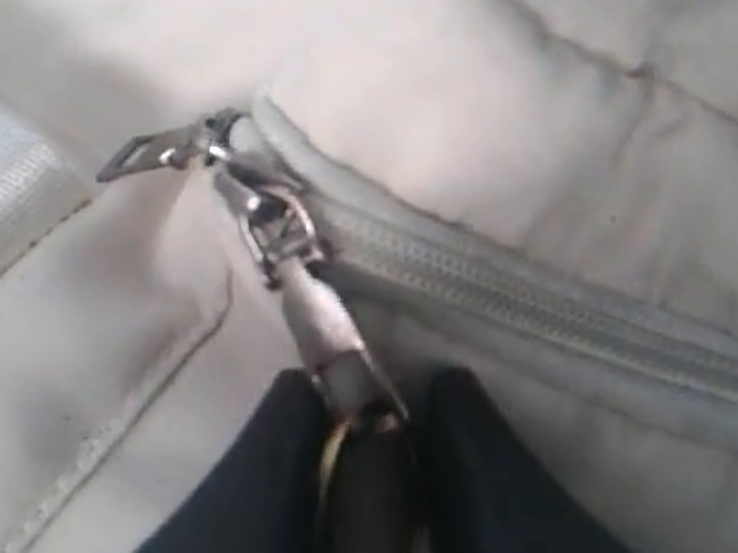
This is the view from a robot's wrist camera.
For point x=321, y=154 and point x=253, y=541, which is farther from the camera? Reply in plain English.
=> Point x=321, y=154 is deeper.
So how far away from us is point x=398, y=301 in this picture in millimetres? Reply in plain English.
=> Roughly 119mm.
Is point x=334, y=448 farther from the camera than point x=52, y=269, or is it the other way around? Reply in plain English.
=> Point x=52, y=269 is the more distant one.
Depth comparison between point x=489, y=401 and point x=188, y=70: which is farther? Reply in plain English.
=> My answer is point x=188, y=70.
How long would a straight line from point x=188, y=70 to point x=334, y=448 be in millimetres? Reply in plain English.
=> I'd say 75mm.
